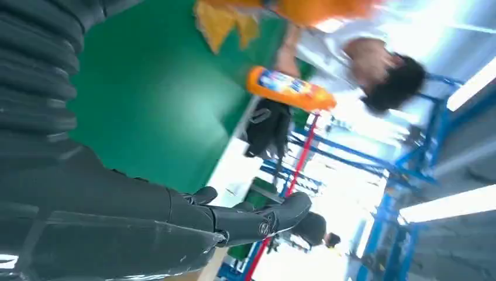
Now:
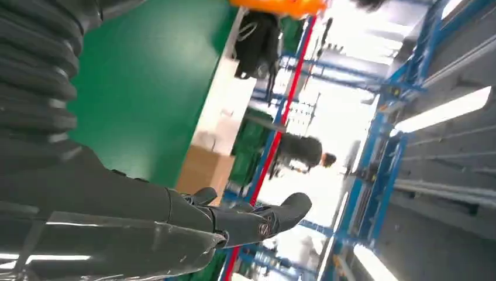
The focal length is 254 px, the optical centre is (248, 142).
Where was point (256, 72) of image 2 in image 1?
[264, 152]
